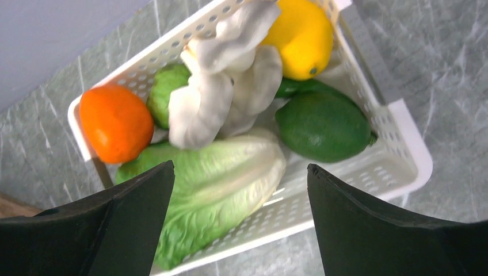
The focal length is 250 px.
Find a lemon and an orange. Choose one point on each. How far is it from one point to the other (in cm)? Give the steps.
Lemon: at (300, 31), depth ≈ 21.2 cm
Orange: at (117, 123), depth ≈ 22.2 cm
Offset in the image plane ≈ 17.9 cm
Depth offset = 22.2 - 21.2 = 1.0 cm
Distance = sqrt(offset in the image plane^2 + depth offset^2) = sqrt(17.9^2 + 1.0^2) = 17.9 cm
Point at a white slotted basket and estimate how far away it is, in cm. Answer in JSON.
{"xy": [388, 171], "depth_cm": 21.9}
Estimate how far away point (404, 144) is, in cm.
18.7
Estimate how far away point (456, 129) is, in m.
0.24
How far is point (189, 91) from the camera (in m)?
0.22
